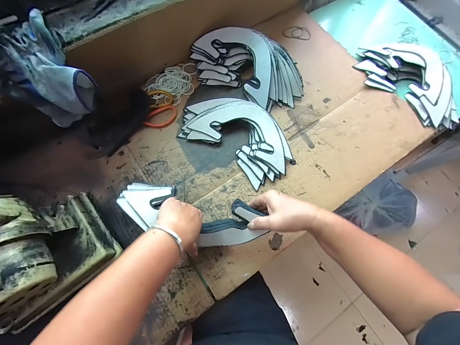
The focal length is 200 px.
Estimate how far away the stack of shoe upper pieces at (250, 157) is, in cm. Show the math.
Endpoints: (186, 106), (285, 175)
True size ≈ 29.8 cm
Size in pixels = √((285 - 186)² + (175 - 106)²) = 121 px
Distance = focal length · true size / size in pixels = 200 · 29.8 / 121 = 49.3 cm
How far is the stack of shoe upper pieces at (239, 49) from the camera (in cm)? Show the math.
Endpoints: (191, 46), (303, 94)
True size ≈ 32.4 cm
Size in pixels = √((303 - 191)² + (94 - 46)²) = 122 px
Distance = focal length · true size / size in pixels = 200 · 32.4 / 122 = 53.1 cm
